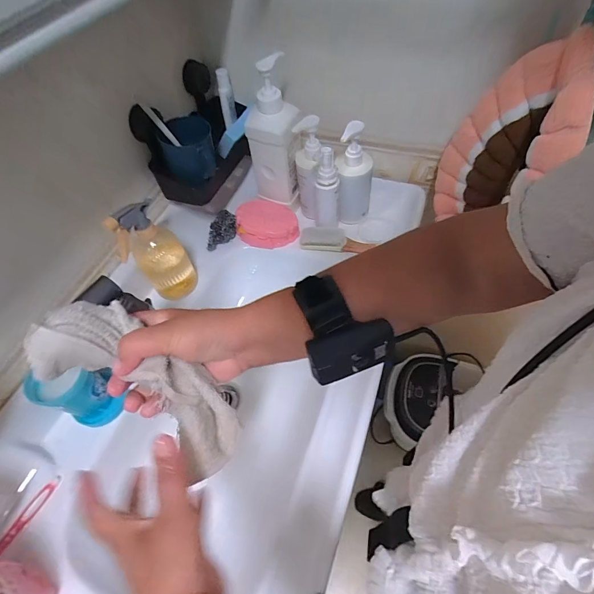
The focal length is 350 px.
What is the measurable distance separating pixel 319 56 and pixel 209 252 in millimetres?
393

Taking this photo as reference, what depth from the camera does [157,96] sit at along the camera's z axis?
26.00 inches

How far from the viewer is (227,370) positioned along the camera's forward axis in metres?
0.306

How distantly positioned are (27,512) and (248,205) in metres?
0.575

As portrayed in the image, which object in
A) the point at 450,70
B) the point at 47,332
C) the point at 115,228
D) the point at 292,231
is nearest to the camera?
the point at 47,332

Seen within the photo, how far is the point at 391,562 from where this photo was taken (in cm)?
34.6

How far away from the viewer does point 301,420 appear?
621 mm

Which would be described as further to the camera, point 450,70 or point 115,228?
point 450,70

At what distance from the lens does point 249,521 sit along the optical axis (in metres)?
0.521

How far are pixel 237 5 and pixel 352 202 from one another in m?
0.371

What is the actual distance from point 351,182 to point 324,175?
0.063m

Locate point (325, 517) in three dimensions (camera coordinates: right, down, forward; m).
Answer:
(0.036, 0.277, 0.442)

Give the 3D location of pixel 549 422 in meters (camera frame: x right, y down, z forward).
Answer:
(0.111, 0.055, 0.155)

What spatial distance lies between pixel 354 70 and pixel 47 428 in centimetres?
73.4

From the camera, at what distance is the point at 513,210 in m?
0.243

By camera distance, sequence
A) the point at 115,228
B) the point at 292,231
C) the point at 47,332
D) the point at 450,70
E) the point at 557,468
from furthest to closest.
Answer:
the point at 292,231, the point at 450,70, the point at 115,228, the point at 47,332, the point at 557,468

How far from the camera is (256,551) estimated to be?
0.495 metres

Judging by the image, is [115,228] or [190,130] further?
[190,130]

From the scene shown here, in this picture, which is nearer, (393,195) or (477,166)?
(477,166)

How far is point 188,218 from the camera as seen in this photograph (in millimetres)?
694

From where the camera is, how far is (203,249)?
708 mm

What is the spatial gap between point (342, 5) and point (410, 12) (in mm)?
119

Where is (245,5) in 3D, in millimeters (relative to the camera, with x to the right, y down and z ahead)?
(-83, -472, 571)
